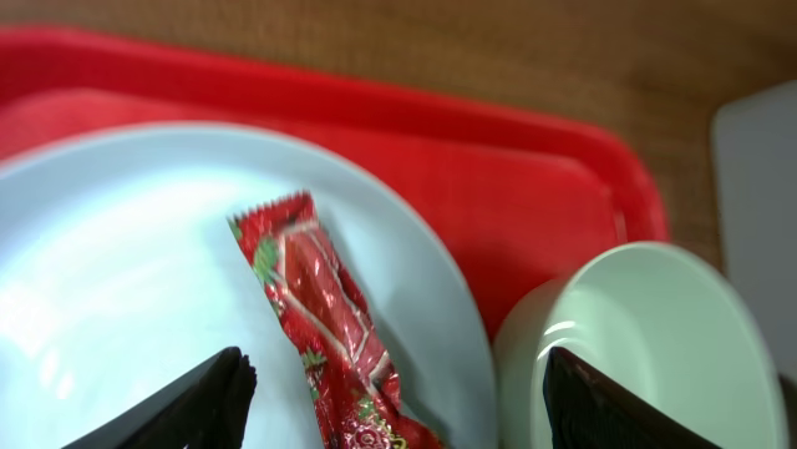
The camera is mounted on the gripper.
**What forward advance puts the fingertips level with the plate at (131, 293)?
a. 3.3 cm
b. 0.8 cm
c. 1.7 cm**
a.

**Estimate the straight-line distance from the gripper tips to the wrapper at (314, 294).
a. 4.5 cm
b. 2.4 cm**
a.

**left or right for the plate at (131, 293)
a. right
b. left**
b.

